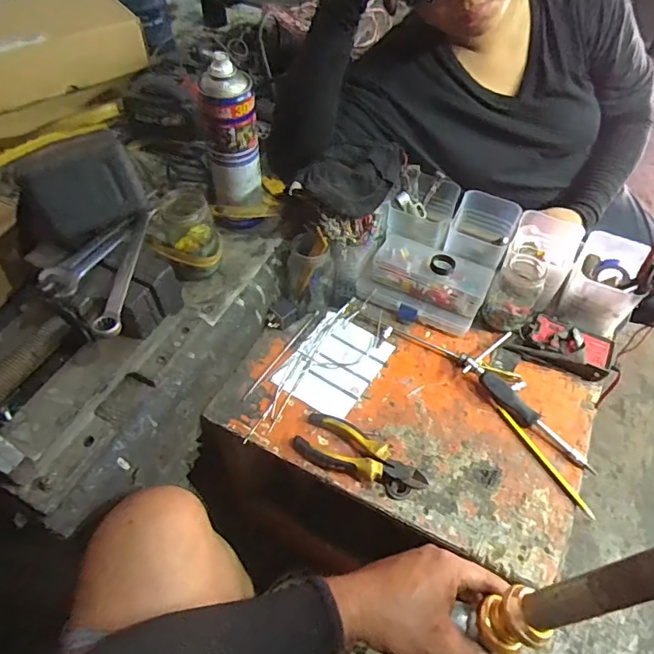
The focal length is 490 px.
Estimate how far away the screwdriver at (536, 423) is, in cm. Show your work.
Edges: (483, 369), (594, 473)
True size across the line of sight ≈ 18.7 cm
Size in the image = √((594 - 483)² + (473 - 369)²) = 152 px
Depth = focal length × true size / size in the image = 490 × 18.7 / 152 = 60.3 cm
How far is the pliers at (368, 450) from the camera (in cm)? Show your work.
Edges: (306, 421), (428, 482)
True size across the line of sight ≈ 15.9 cm
Size in the image = √((428 - 306)² + (482 - 421)²) = 136 px
Depth = focal length × true size / size in the image = 490 × 15.9 / 136 = 57.3 cm
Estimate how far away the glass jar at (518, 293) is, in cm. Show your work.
Edges: (532, 255), (494, 331)
True size across the line of sight ≈ 11.6 cm
Size in the image = √((532 - 494)² + (331 - 255)²) = 85 px
Depth = focal length × true size / size in the image = 490 × 11.6 / 85 = 66.9 cm
